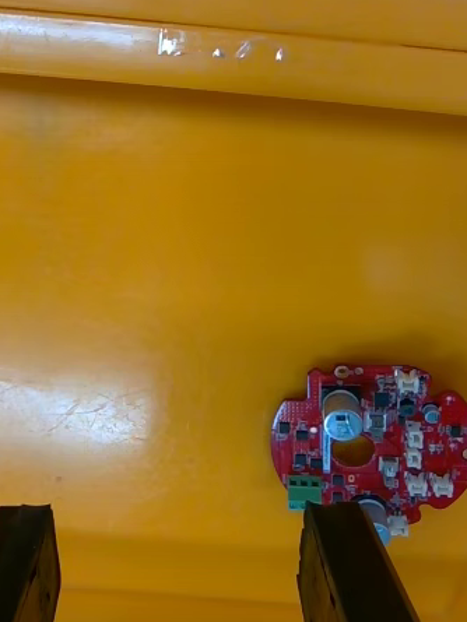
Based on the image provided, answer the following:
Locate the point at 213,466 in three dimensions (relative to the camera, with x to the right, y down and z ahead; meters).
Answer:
(-0.010, 0.074, 0.273)

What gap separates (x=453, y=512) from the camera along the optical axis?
294mm

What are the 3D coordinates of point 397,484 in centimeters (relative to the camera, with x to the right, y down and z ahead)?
(7.4, 7.8, 26.5)

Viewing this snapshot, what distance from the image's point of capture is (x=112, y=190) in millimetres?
210

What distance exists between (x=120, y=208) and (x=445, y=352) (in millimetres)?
154

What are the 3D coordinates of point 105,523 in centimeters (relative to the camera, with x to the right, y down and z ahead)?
(-6.6, 10.8, 28.6)

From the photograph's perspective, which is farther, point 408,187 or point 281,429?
point 281,429

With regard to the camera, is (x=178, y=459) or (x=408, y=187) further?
(x=178, y=459)

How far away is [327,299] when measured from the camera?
237 mm

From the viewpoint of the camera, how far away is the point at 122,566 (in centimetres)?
29.9

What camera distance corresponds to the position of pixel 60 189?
0.21 metres

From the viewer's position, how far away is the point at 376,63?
13.6 centimetres

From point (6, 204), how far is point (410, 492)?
0.21 meters

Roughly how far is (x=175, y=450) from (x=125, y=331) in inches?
2.64

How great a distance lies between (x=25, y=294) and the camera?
22.7 centimetres

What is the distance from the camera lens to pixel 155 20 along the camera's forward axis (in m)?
0.13

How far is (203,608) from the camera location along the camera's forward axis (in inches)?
12.29

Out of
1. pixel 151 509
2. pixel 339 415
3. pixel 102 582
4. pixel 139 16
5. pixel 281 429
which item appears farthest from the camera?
pixel 102 582

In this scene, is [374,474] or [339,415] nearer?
[339,415]

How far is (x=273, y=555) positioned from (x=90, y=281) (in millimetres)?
178

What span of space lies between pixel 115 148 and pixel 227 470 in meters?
0.16

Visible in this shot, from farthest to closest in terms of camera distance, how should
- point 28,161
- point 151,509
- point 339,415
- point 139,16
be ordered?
point 151,509 → point 339,415 → point 28,161 → point 139,16

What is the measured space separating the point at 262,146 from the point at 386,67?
0.07 metres
